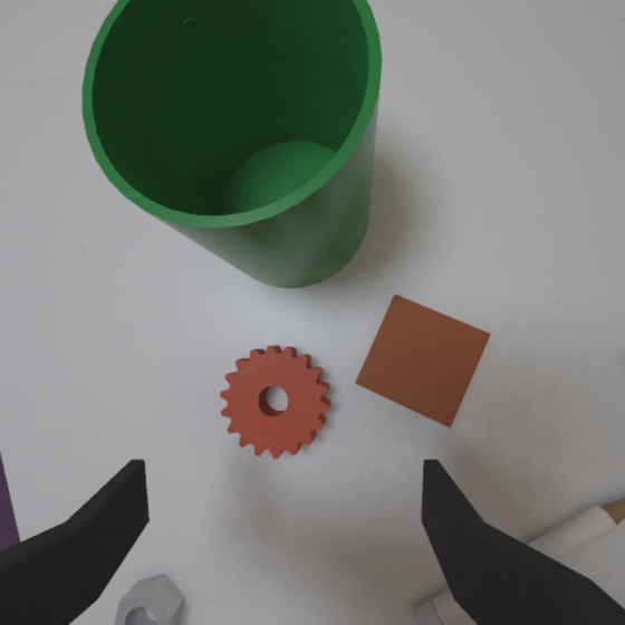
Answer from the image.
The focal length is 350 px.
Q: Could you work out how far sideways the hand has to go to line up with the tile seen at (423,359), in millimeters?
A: 59 millimeters right
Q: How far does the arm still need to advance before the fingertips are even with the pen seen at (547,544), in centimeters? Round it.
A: 3 centimeters
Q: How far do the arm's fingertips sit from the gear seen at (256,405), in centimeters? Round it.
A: 5 centimeters
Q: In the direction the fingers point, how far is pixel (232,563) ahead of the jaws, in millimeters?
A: 50 millimeters
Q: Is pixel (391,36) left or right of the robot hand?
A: right
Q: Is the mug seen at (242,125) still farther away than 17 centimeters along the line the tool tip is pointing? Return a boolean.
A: false
